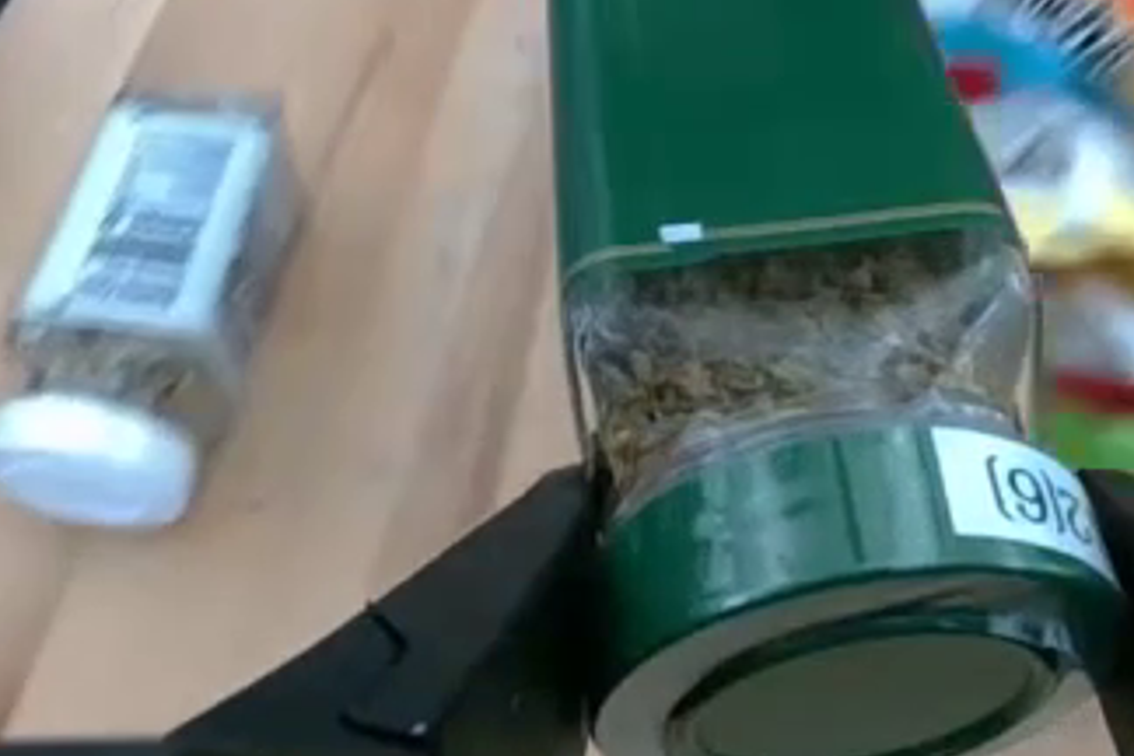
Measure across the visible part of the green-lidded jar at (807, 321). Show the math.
Physical size ≈ 4.0 cm
Edge pixels: (568, 339), (1032, 305)
Size in the image = √((1032 - 568)² + (339 - 305)²) = 465 px
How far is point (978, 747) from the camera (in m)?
0.097
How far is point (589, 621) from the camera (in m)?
0.089
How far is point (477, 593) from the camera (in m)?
0.077
